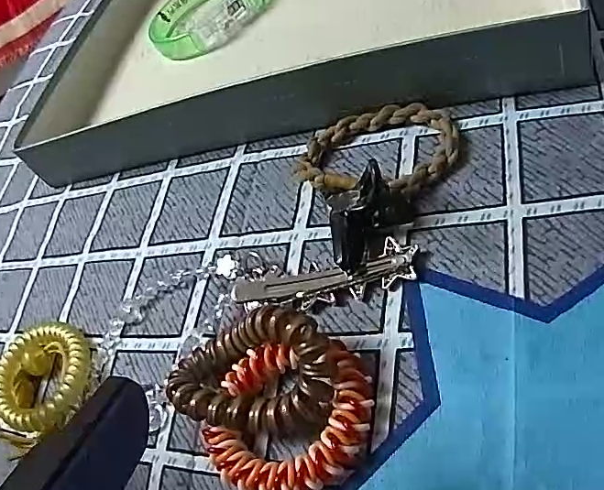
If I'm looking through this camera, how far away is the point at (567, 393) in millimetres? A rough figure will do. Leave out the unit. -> 140
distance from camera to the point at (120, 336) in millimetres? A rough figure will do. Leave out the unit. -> 226
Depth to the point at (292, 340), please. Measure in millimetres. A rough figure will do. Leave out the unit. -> 174
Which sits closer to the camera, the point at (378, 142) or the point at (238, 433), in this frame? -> point at (238, 433)
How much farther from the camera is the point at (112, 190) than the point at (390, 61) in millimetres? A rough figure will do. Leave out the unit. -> 85
